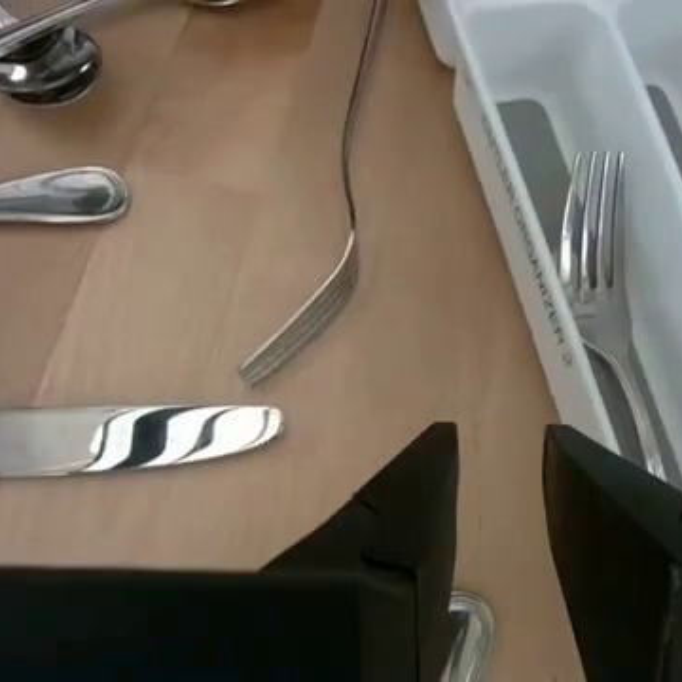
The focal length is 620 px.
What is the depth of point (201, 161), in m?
0.222
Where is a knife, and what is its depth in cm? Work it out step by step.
Position in the image: (6, 444)
Opposite edges: (48, 410), (50, 474)
Apparent size = √((50 - 48)² + (474 - 410)²) = 64 px
Physical size ≈ 1.9 cm
Distance from the camera = focal length · physical size / apparent size = 620 · 1.9 / 64 = 18.4 cm
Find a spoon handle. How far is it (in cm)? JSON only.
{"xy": [76, 196], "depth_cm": 20.7}
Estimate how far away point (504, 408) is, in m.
0.217
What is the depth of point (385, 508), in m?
0.072
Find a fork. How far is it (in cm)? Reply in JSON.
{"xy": [595, 205], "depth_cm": 21.8}
